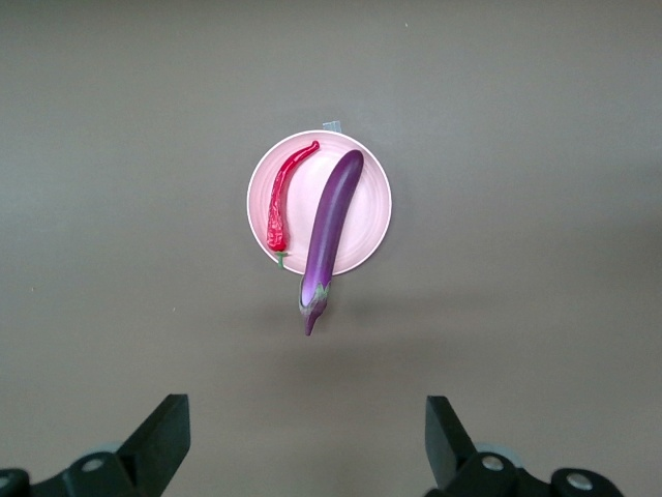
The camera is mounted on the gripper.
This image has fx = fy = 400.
point x=368, y=263 further than 1.3m from cam
Yes or no? Answer: No.
Find the depth of point x=73, y=18. Answer: 0.547m.
Could you estimate how far point x=84, y=310 is from the camera? Answer: 0.606m.
What is the distance between the camera and point x=238, y=305? Answer: 0.592m.
What's the depth of point x=280, y=361 in this frame? Answer: 0.598m.
